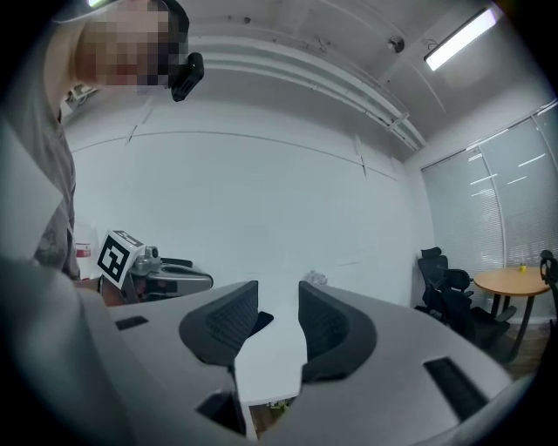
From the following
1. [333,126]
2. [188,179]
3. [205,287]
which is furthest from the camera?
[333,126]

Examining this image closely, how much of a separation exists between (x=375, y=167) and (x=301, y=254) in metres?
1.479

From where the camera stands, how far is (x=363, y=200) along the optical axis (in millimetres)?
1201

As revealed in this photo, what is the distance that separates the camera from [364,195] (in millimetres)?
1221

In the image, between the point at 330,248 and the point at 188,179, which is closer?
the point at 188,179

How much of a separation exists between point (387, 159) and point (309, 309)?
239.2cm

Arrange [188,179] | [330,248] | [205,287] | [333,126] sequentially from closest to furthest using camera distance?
[205,287] → [188,179] → [330,248] → [333,126]

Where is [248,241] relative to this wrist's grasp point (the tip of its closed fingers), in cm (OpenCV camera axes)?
(-19.2, 8.3, 72.0)

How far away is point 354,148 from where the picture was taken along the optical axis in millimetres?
1342

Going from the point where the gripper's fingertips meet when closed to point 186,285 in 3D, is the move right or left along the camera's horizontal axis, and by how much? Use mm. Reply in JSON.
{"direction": "left", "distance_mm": 137}

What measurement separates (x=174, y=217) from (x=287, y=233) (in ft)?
2.481

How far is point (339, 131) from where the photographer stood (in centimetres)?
133.1

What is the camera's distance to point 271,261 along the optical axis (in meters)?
0.845

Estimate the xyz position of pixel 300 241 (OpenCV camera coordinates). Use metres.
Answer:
(0.146, 0.151, 0.930)

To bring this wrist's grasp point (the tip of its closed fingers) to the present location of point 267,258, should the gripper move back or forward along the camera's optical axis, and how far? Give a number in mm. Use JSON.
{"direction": "forward", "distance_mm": 735}

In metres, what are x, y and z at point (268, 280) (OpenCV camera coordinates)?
(-0.072, 0.390, 0.817)

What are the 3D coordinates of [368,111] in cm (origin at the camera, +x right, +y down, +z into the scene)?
(100.7, -124.2, 107.5)

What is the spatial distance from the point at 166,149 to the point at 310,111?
59.59 inches

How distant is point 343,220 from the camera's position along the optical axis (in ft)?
3.541

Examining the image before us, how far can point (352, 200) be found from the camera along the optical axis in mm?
1156

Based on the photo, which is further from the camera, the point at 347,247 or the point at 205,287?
the point at 347,247

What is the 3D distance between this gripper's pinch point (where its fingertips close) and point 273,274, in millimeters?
788

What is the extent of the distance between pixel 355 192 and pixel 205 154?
4.450 feet

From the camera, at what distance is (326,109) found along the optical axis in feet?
4.472

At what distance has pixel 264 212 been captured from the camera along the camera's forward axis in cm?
89.0

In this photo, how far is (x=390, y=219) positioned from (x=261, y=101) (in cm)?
193.5

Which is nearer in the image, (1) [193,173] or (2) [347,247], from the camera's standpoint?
(1) [193,173]
